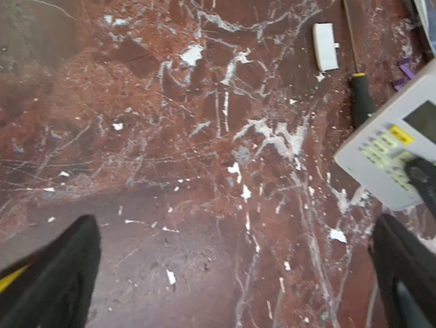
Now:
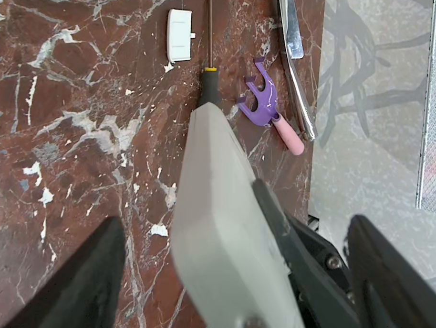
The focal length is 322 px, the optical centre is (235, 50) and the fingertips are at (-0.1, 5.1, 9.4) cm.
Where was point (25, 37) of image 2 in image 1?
[217, 61]
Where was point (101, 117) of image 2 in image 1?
[275, 125]
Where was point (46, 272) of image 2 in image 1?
[254, 261]
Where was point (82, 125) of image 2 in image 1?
[262, 131]
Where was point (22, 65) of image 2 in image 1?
[217, 83]
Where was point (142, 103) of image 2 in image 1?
[304, 111]
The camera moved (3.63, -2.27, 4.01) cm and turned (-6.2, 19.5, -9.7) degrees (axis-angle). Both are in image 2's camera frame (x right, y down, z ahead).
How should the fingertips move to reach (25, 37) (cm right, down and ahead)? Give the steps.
In image 1: (217, 61)
Lens distortion: small
Without the rotation = (217, 61) rotated by (6.2, -19.5, 9.7) degrees = (102, 12)
Shift in x = 102 − 25 = 77 px
Pixels from centre = 102 − 235 = -133 px
Depth = (focal length × move right − pixels from centre × move ahead) ÷ shift = (322 × 3.63 − (-133) × 4.01) ÷ 77 = (1168.86 − (-533.33)) ÷ 77 = 1702.19 ÷ 77 = 22.1 cm
Right of the camera = (x − centre x) × depth ÷ focal length = (25 − 235) × 22.1 ÷ 322 = -14.4 cm
Down from the camera = (y − centre y) × depth ÷ focal length = (37 − 50) × 22.1 ÷ 322 = -0.9 cm
From the fingertips = (right, down, depth) − fingertips = (-14.4, -0.9, 22.1) − (-0.1, 5.1, 9.4) = (-14.3, -6.0, 12.7) cm
Would the fingertips close on that exact spot? no
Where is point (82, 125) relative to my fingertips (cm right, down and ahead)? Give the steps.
In image 1: (262, 131)
Lens distortion: small
Without the rotation = (262, 131) rotated by (6.2, -19.5, 9.7) degrees = (140, 91)
Shift in x = 140 − 82 = 58 px
Pixels from centre = 140 − 235 = -95 px
Depth = (focal length × move right − pixels from centre × move ahead) ÷ shift = (322 × 3.63 − (-95) × 4.01) ÷ 58 = (1168.86 − (-380.95)) ÷ 58 = 1549.81 ÷ 58 = 26.7 cm
Right of the camera ≈ -12.7 cm
Down from the camera ≈ 5.8 cm
From the fingertips = (right, down, depth) − fingertips = (-12.7, 5.8, 26.7) − (-0.1, 5.1, 9.4) = (-12.6, 0.7, 17.3) cm
Would the fingertips close on that exact spot? no
